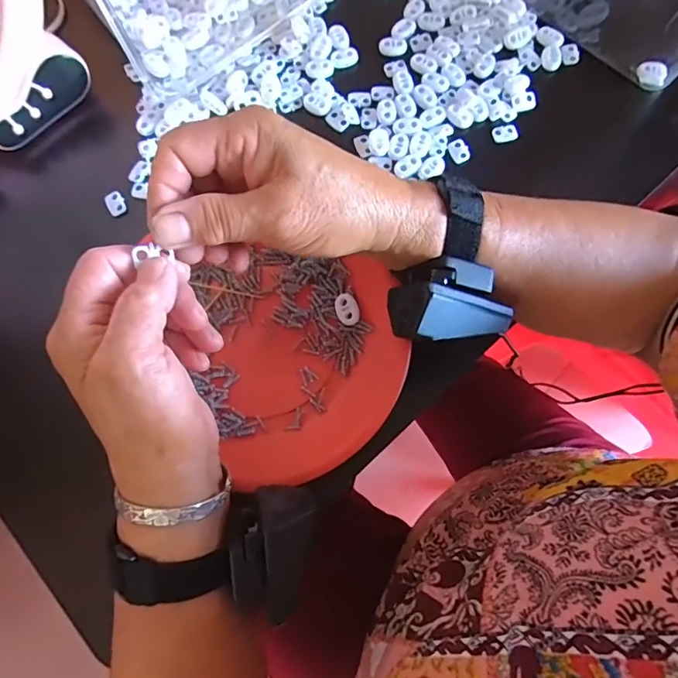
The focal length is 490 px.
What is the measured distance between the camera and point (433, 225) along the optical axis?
0.828 ft

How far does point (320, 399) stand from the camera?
0.324 m

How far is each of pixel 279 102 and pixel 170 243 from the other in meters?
0.219

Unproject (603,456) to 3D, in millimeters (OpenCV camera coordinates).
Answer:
(195, 86, 359)

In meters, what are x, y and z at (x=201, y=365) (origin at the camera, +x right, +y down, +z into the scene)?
(-0.075, 0.015, 0.266)

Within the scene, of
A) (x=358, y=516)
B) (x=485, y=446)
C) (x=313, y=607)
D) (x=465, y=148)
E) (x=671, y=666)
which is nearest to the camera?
(x=671, y=666)

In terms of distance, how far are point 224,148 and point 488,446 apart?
57.2 centimetres

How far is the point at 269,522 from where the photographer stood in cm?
23.5

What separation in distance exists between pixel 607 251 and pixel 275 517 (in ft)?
0.761

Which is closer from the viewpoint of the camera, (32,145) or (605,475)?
(605,475)

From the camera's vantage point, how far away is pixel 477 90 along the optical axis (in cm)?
38.9

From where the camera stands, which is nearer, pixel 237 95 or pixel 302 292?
pixel 302 292

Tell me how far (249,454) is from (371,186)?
0.180m

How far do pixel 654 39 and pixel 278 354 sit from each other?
375 millimetres

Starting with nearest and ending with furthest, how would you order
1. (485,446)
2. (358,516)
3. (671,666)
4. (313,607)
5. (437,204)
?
(671,666)
(437,204)
(313,607)
(358,516)
(485,446)

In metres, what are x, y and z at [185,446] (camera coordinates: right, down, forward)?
(-0.069, 0.048, 0.218)

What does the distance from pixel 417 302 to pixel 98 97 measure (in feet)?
1.117

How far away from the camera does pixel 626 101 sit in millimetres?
402

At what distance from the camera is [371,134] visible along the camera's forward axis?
1.237ft

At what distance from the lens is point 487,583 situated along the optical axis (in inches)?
10.19

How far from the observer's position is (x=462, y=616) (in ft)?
0.827

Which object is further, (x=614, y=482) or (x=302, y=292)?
(x=302, y=292)

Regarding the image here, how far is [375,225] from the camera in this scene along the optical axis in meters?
0.241
